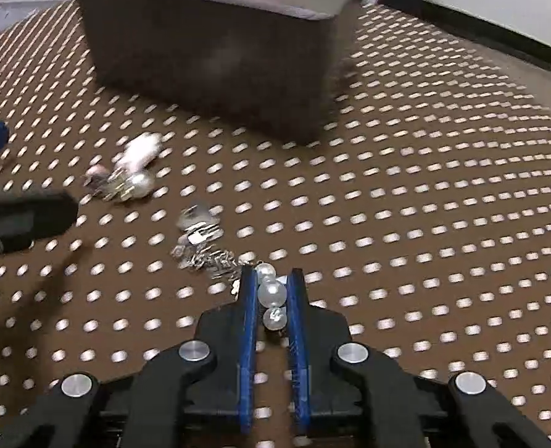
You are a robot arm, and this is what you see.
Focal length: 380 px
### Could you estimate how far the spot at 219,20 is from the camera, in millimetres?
The spot at 219,20 sits about 140 millimetres away.

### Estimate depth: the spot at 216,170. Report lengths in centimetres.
Somewhere near 16.8 centimetres.

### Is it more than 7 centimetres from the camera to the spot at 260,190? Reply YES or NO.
YES.

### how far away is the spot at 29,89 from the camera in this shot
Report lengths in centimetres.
Maybe 19.7 centimetres.

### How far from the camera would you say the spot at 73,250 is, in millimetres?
I'd estimate 140 millimetres.

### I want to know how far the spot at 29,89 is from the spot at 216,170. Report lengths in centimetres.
They're about 14.7 centimetres apart.

